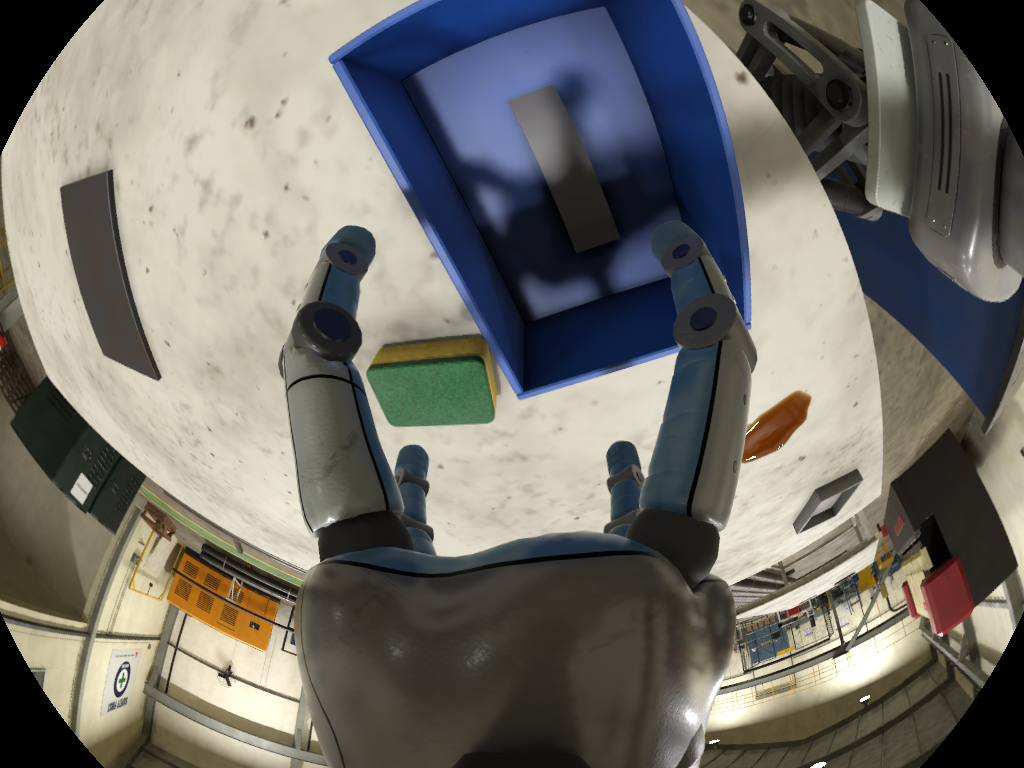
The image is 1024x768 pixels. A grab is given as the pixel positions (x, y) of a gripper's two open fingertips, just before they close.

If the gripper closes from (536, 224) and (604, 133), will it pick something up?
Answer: No

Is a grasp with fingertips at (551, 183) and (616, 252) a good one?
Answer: No

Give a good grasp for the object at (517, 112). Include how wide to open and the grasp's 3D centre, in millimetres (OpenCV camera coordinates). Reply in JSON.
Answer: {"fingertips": [[541, 220], [620, 195]], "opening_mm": 52, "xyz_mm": [42, -107, 183]}

